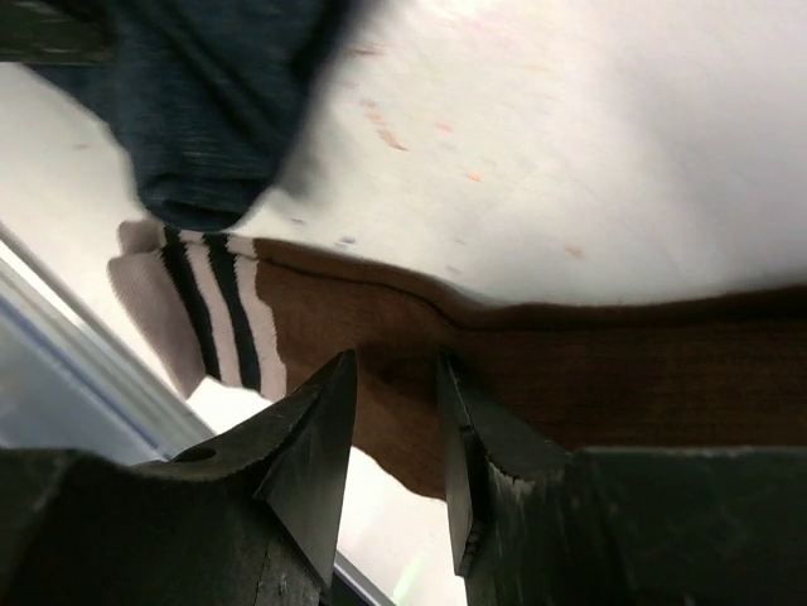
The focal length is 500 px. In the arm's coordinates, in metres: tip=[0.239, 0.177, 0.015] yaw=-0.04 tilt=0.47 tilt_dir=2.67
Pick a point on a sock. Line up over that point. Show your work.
Sock: at (694, 373)
Going straight down, the gripper lands at: (397, 360)
Gap right in the image ≈ 0.074 m
Gap up in the image ≈ 0.027 m, ignoring height (the point only appears below the landing spot because of the viewpoint)
Image right, in the arm's axes = (cos(yaw), sin(yaw)) = (cos(-0.04), sin(-0.04)) = (0.999, -0.040)
Image up, in the arm's axes = (-sin(yaw), cos(yaw)) = (0.040, 0.999)
Move = gap right × image right + gap up × image up = 0.074 × (0.999, -0.040) + 0.027 × (0.040, 0.999) = (0.075, 0.024) m
Target = tip + move = (0.239, 0.177) + (0.075, 0.024) = (0.314, 0.201) m
Distance to move = √(0.075² + 0.024²) = 0.079 m
Lined up before moving (within 0.02 m)? 0.079 ≥ 0.02, so no
